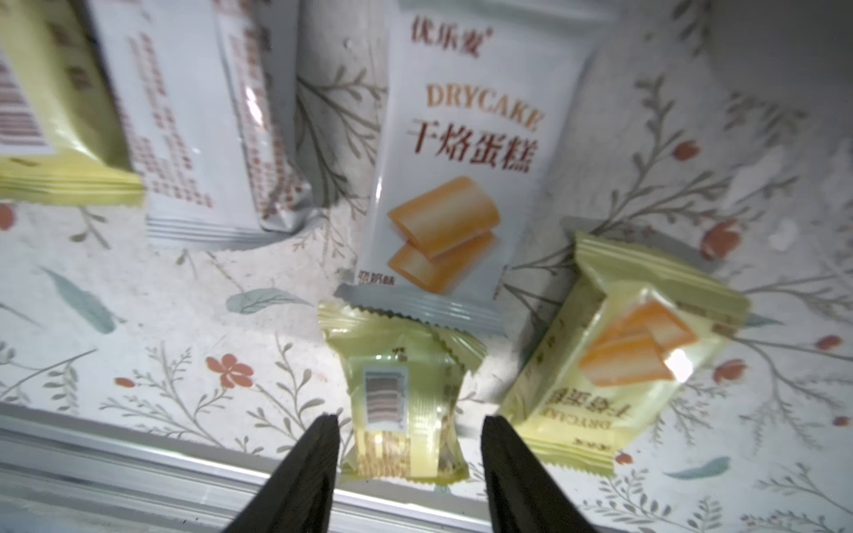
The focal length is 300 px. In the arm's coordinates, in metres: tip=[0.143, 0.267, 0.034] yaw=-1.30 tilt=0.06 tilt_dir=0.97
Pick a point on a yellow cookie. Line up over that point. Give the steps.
Yellow cookie: pixel (401, 369)
Going straight down, the gripper lands at: (416, 416)
Error right in the picture: about -0.004 m
Error up in the picture: about 0.019 m
Picture right, in the arm's axes = (cos(yaw), sin(yaw)) = (cos(-1.30), sin(-1.30)) = (0.267, -0.964)
Picture up, in the arm's axes = (-sin(yaw), cos(yaw)) = (0.964, 0.267)
Move = error right * picture right + error up * picture up = -0.004 * (0.267, -0.964) + 0.019 * (0.964, 0.267) = (0.017, 0.009) m
New position = tip + move = (0.143, 0.267) + (0.017, 0.009) = (0.160, 0.276) m
Distance to move = sqrt(0.017^2 + 0.009^2) = 0.019 m
Lined up before moving (within 0.02 m)? 0.019 < 0.02, so yes
